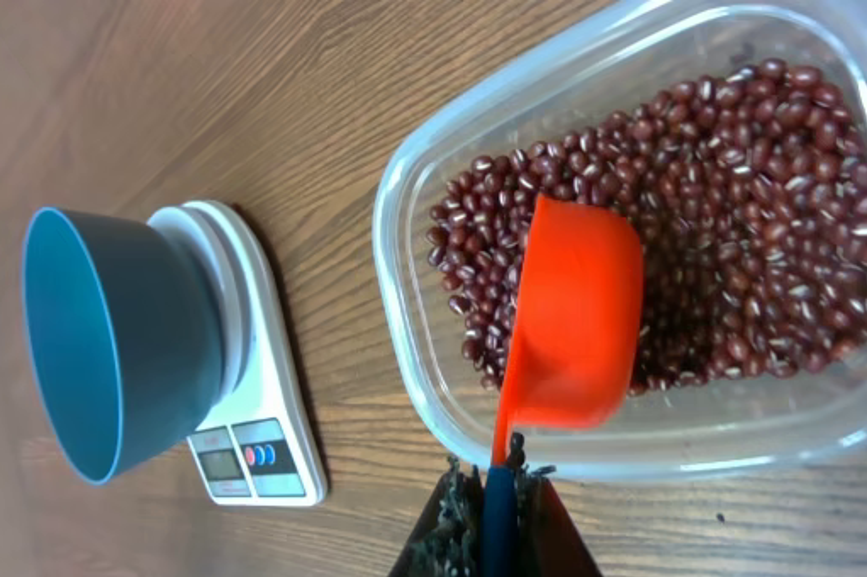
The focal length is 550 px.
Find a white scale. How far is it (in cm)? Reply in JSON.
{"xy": [251, 442], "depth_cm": 37.5}
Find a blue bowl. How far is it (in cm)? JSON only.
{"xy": [119, 304], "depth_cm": 28.0}
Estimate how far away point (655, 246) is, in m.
0.180
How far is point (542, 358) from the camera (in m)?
0.130
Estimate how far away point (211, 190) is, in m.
0.411
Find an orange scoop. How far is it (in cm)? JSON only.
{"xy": [579, 291], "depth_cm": 13.3}
